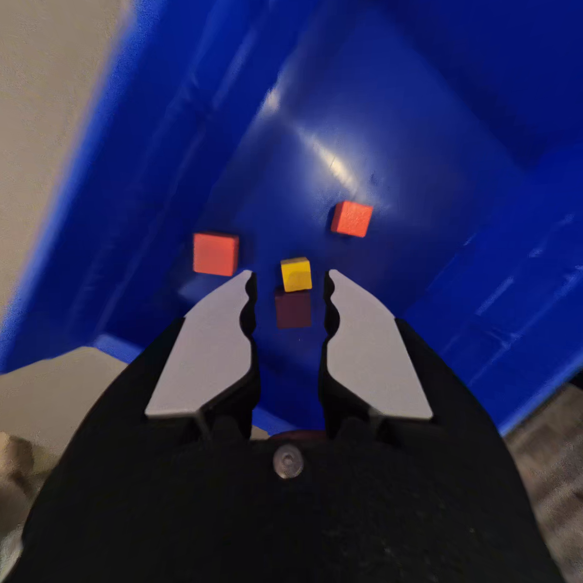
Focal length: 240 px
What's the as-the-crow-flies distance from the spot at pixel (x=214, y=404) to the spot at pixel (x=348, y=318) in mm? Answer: About 54 millimetres
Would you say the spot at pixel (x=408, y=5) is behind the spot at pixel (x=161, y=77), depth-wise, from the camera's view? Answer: Yes
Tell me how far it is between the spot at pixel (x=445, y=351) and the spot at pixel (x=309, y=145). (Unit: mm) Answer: About 169 millimetres
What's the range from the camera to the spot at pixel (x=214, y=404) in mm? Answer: About 64 millimetres
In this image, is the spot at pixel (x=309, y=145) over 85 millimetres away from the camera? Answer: Yes
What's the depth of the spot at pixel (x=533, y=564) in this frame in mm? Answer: About 40 millimetres
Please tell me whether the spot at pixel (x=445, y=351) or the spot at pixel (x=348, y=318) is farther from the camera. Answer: The spot at pixel (x=445, y=351)
